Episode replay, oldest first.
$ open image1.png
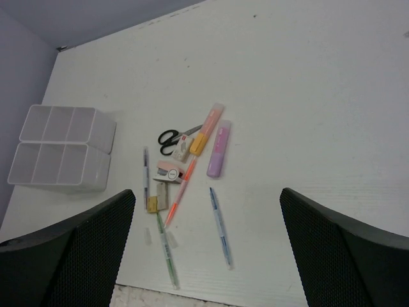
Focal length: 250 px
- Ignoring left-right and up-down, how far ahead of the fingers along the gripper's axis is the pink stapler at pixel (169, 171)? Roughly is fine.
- 213 millimetres
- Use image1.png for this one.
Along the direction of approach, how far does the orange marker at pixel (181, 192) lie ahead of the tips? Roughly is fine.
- 181 millimetres
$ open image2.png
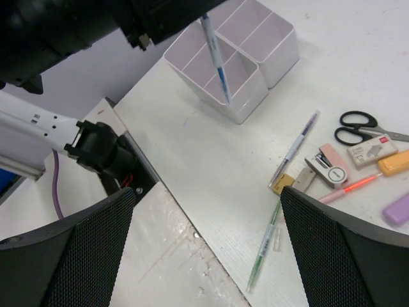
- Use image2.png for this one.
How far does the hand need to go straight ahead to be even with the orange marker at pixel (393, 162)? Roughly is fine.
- 121 millimetres
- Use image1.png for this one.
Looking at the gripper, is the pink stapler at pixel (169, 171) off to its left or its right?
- left
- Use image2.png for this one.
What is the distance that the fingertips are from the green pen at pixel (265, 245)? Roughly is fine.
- 259 millimetres
